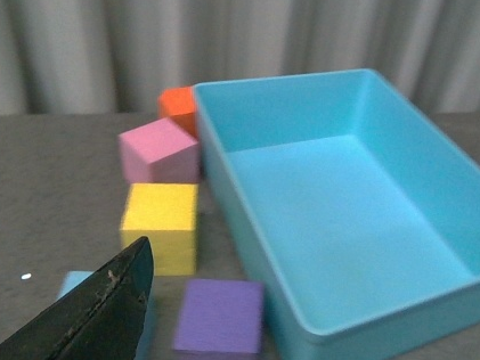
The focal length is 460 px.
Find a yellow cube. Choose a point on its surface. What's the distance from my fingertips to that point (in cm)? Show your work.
Where the fingertips would meet: pixel (329, 249), depth ≈ 10.0 cm
Yellow cube: pixel (160, 213), depth ≈ 39.6 cm
Forward = object depth − fingertip depth = 39.6 − 10.0 = 29.6 cm
Right of the fingertips ≈ -12.4 cm
Down from the fingertips ≈ 3.5 cm
Distance = √(forward² + right² + down²) = √(29.6² + (-12.4)² + 3.5²) = 32.3 cm
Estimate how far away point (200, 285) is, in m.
0.344
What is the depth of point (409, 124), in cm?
53.2
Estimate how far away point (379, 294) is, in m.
0.432
